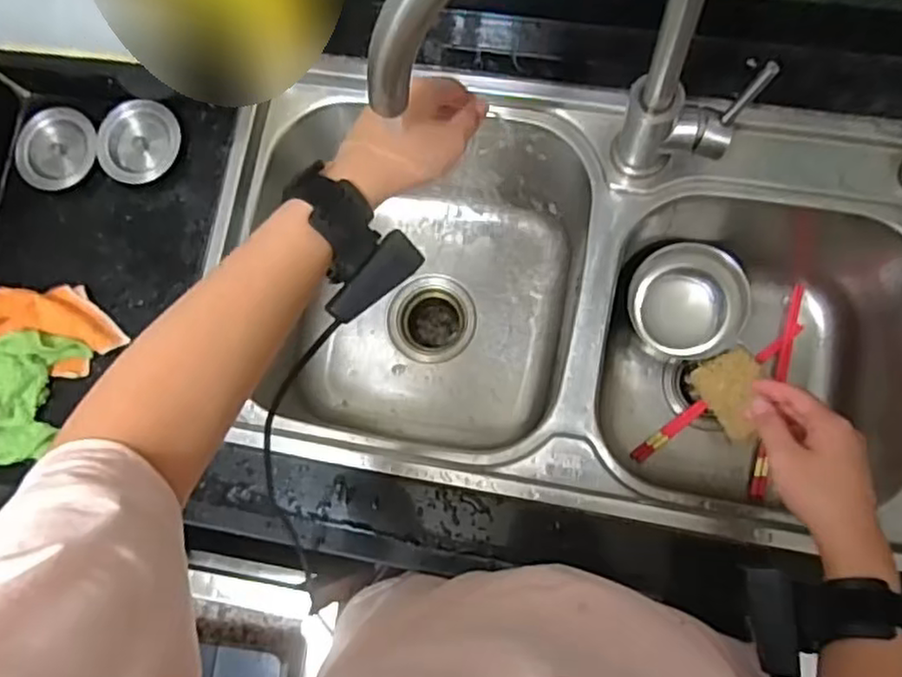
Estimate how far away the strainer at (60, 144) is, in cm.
68.6
